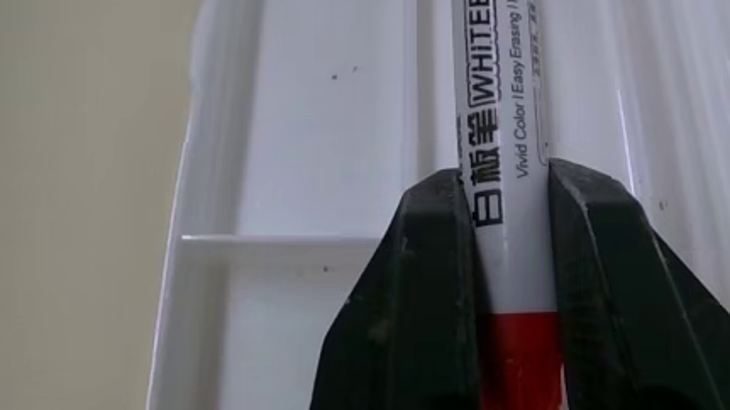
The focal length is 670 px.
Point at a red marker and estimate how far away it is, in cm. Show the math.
Location: (495, 26)
Edges: (458, 142), (542, 137)
Apparent span = sqrt((542 - 458)^2 + (142 - 137)^2) = 84 px
Physical span: about 1.2 cm
Distance = focal length * physical span / apparent span = 670 * 1.2 / 84 = 9.6 cm
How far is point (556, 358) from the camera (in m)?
0.082
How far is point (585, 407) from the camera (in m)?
0.071
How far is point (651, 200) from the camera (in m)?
0.135
